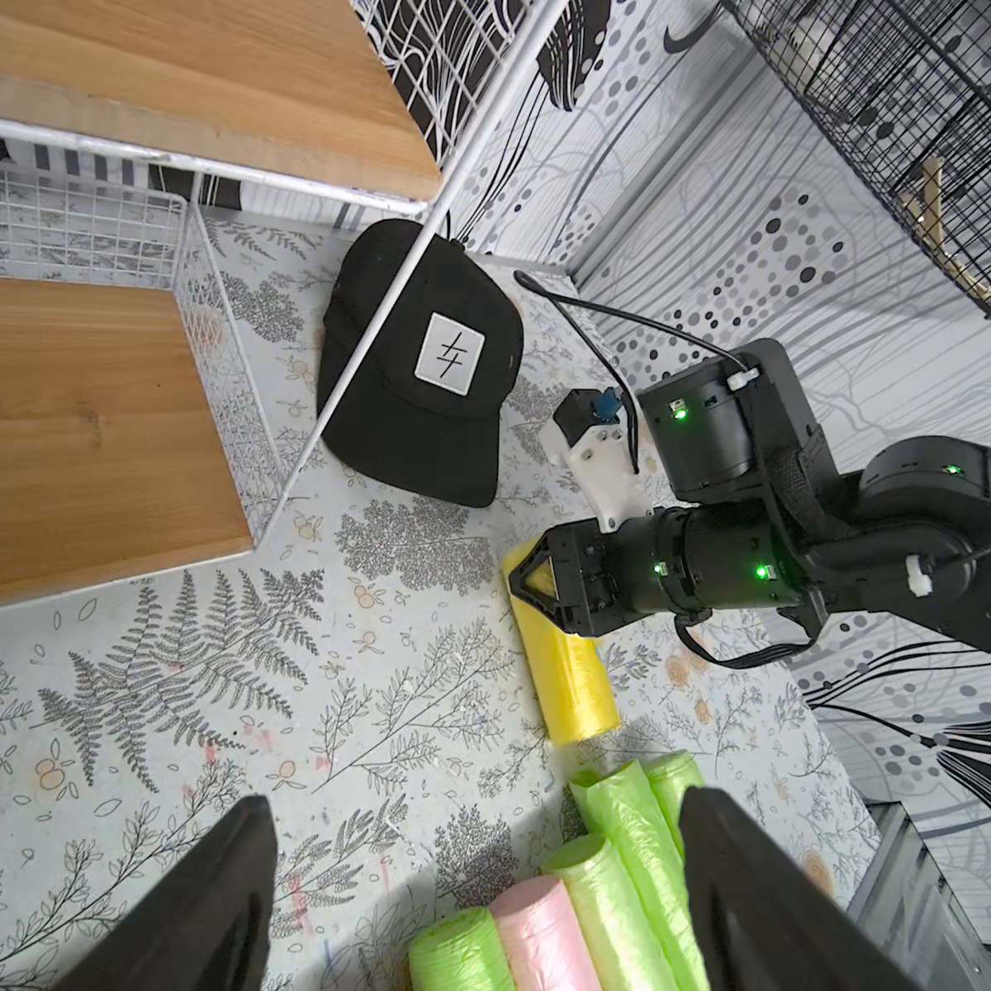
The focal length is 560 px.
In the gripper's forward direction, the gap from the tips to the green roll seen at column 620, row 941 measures 11.7 centimeters.
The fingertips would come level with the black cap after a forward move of 36.0 centimeters.
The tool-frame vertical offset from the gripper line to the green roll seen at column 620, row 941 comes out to 27.1 centimeters down.
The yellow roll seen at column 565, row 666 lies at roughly 39.3 centimeters from the camera.
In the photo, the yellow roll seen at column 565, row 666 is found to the right of the gripper.
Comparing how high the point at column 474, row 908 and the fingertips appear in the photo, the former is lower.
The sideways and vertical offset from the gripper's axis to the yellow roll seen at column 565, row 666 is 6.5 centimeters right and 18.8 centimeters down.
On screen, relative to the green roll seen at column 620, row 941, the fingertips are higher.
